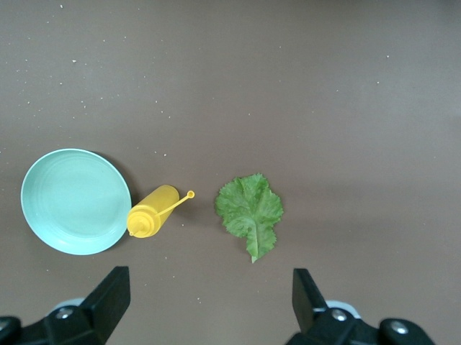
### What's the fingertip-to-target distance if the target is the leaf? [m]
0.354 meters

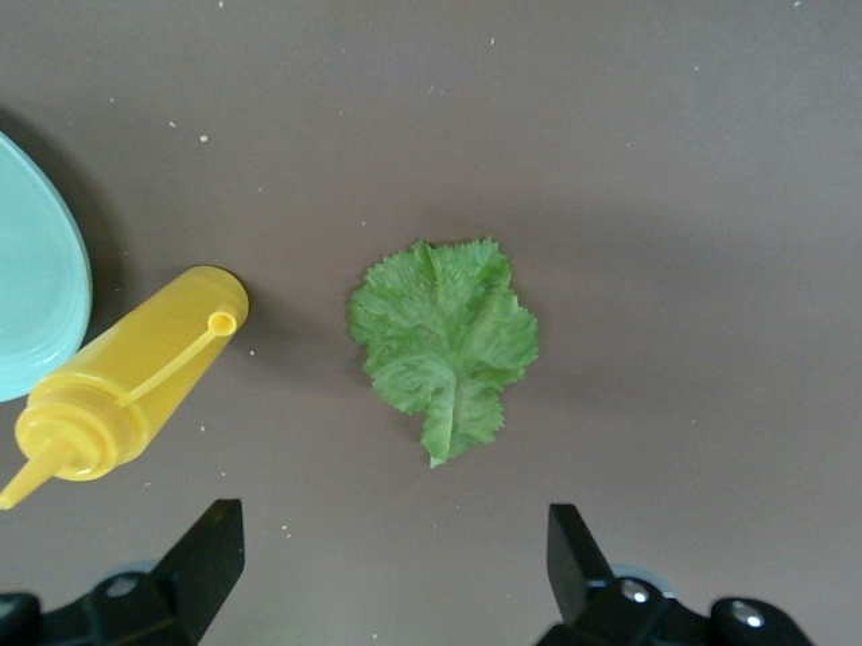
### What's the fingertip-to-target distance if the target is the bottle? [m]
0.120 meters

